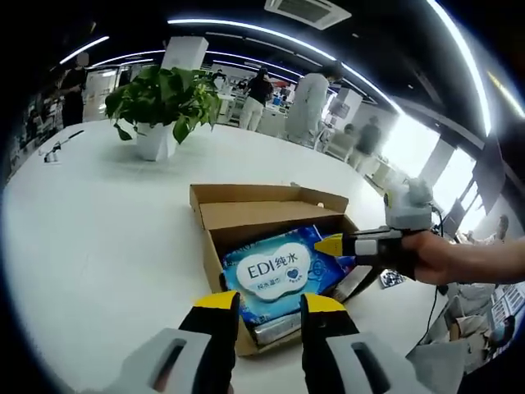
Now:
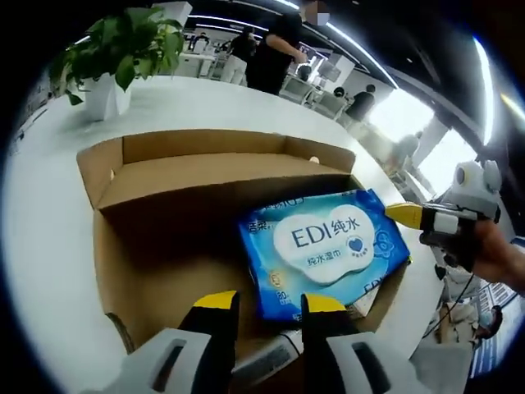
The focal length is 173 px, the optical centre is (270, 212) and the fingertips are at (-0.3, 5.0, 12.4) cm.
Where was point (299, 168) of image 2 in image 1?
[307, 212]
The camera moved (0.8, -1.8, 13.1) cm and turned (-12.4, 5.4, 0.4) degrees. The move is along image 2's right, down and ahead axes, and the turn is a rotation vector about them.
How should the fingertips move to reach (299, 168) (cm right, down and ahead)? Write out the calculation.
Same point in image 1: (307, 212)
Lens distortion: small
With the camera's turn undone = (307, 212) rotated by (12.4, -5.4, -0.4) degrees = (291, 174)
Parallax in x = 291 − 299 = -8 px, too small to triangulate
Estimated depth ≈ 19.9 cm
Right of the camera ≈ 3.5 cm
Down from the camera ≈ -5.2 cm
Offset = (right, down, depth) − fingertips = (3.5, -5.2, 19.9) − (-0.3, 5.0, 12.4) = (3.8, -10.2, 7.5) cm
Would closing now pinch that exact spot? no
